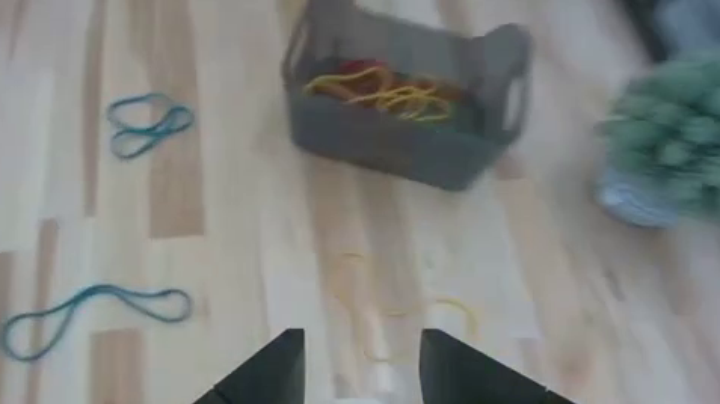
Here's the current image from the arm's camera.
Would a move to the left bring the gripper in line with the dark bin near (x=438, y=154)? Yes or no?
no
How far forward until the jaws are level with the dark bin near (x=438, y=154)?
0.308 m
